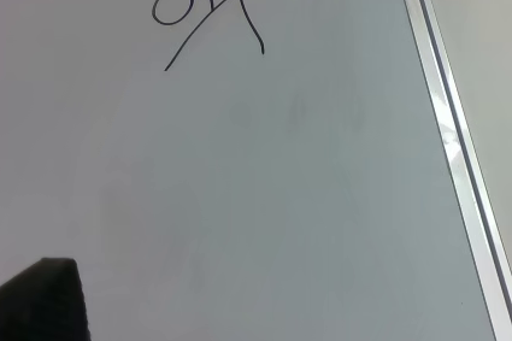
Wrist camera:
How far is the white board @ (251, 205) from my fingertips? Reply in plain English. The distance from the fingertips to the white board @ (251, 205) is 33.8 centimeters.
